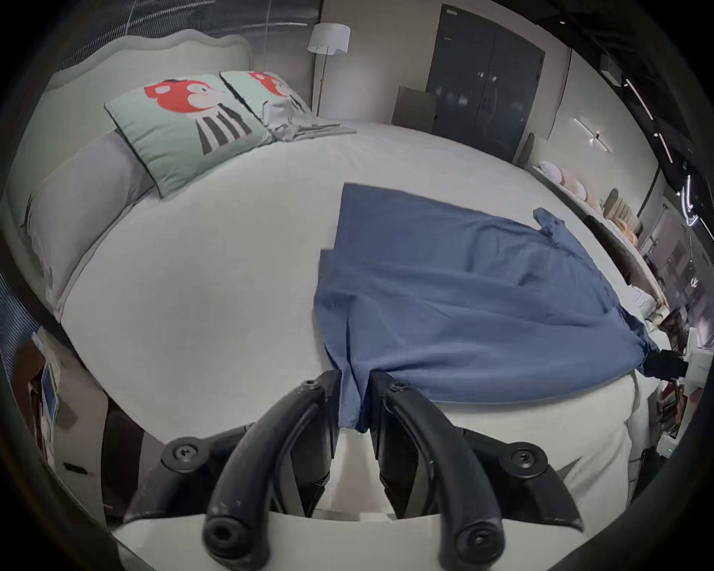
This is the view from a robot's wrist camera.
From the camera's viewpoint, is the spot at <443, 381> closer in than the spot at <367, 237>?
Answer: yes
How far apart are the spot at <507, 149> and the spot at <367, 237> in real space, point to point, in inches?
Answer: 128.7
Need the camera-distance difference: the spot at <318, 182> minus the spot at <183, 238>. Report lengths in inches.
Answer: 4.6
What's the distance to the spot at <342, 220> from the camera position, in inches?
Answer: 10.5
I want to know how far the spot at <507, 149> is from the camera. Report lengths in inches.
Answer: 80.0
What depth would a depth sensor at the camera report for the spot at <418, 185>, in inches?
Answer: 15.0
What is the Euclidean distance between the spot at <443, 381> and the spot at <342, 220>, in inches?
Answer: 8.6
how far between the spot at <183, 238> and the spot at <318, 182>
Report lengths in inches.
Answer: 9.4
